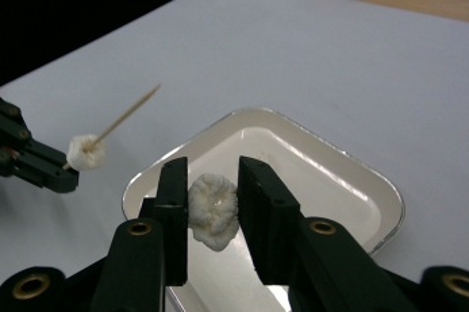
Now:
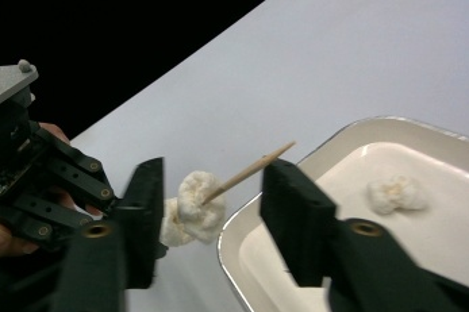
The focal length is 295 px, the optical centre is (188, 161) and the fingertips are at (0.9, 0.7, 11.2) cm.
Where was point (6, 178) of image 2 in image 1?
out of view
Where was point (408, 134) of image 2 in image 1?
[273, 123]
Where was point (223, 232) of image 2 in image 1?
[128, 188]
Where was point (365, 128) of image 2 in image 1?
[246, 115]
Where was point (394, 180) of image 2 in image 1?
[260, 157]
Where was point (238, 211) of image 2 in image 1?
[142, 171]
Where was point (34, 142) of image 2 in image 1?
out of view
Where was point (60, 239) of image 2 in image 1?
out of view
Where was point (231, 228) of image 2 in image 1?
[135, 186]
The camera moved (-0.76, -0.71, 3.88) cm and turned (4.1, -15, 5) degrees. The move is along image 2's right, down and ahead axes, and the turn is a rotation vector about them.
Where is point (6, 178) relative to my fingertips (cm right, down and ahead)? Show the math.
Match in image 1: out of view, so can't triangulate
Estimated depth ≈ 18.2 cm
Right of the camera ≈ -11.4 cm
Down from the camera ≈ 1.1 cm
Offset = (right, down, depth) − fingertips = (-11.4, 1.1, 18.2) − (0.9, 0.7, 11.2) = (-12.3, 0.4, 7.0) cm
Between the fingers? no
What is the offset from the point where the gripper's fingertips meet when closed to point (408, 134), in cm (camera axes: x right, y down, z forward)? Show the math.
Match in image 1: (273, 123)
Lens distortion: small
Without the rotation = (273, 123) rotated by (-4.1, 15, -5) degrees = (361, 129)
Shift in x = 361 − 408 = -47 px
Pixels from centre = 361 − 188 = 173 px
Depth = (focal length × move right − pixels from centre × move ahead) ÷ shift = (295 × (-0.76) − 173 × 3.88) ÷ (-47) = (-224.2 − 671.24) ÷ (-47) = -895.44 ÷ (-47) = 19.1 cm
Right of the camera ≈ 14.5 cm
Down from the camera ≈ -1.8 cm
Offset = (right, down, depth) − fingertips = (14.5, -1.8, 19.1) − (0.9, 0.7, 11.2) = (13.6, -2.5, 7.9) cm
Between the fingers? no
